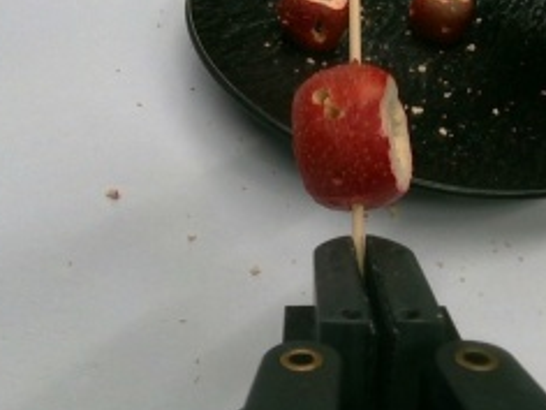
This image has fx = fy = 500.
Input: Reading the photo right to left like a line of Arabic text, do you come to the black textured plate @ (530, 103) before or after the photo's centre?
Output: Before
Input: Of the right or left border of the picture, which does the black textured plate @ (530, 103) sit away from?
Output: Left
